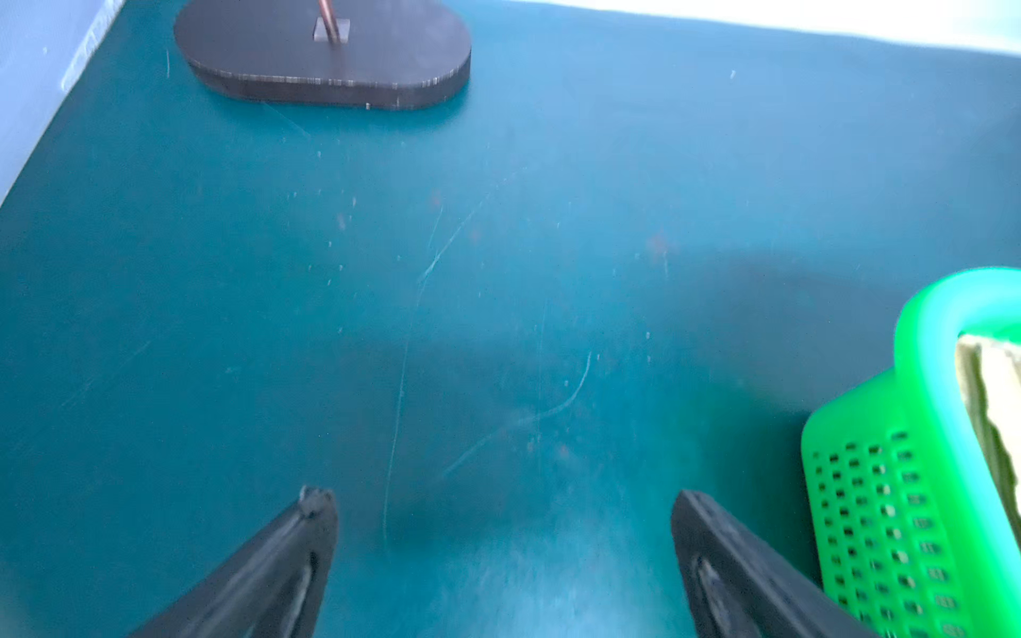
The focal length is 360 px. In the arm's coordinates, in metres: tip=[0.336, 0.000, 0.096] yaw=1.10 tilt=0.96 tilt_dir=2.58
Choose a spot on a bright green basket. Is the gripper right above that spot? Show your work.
Bright green basket: pixel (920, 556)
Where the gripper would land: (482, 510)
Offset right in the image ≈ 0.149 m
Offset up in the image ≈ -0.014 m
Image right, in the arm's axes = (cos(yaw), sin(yaw)) = (cos(1.10), sin(1.10)) = (0.454, 0.891)
Image up, in the arm's axes = (-sin(yaw), cos(yaw)) = (-0.891, 0.454)
Move = offset right * image right + offset up * image up = 0.149 * (0.454, 0.891) + (-0.014) * (-0.891, 0.454) = (0.080, 0.126) m
Goal = tip + move = (0.336, 0.000) + (0.080, 0.126) = (0.416, 0.126) m
Length of the move = sqrt(0.080^2 + 0.126^2) = 0.149 m
Lined up (within 0.02 m)? 0.149 >= 0.02, so no
